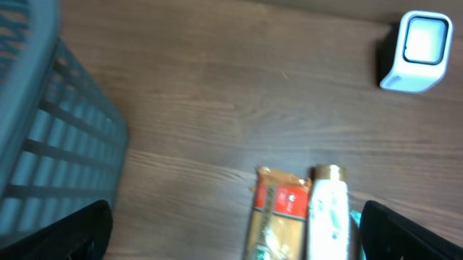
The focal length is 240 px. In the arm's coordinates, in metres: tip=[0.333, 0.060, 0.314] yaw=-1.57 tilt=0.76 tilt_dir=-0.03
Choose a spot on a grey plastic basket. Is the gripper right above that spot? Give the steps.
Grey plastic basket: at (63, 127)
Spot straight below the gripper: (225, 206)
Gap right in the picture ~ -0.158 m
Gap up in the picture ~ 0.072 m
Picture right, in the arm's axes = (cos(yaw), sin(yaw)) = (cos(-1.57), sin(-1.57)) = (0.001, -1.000)
Picture up, in the arm's axes = (-sin(yaw), cos(yaw)) = (1.000, 0.001)
Move = gap right * picture right + gap up * picture up = -0.158 * (0.001, -1.000) + 0.072 * (1.000, 0.001) = (0.072, 0.158) m
Goal = tip + move = (0.333, 0.060) + (0.072, 0.158) = (0.405, 0.218) m
Length of the move = sqrt(0.072**2 + 0.158**2) = 0.174 m
Lined up (within 0.02 m)? 0.174 >= 0.02, so no
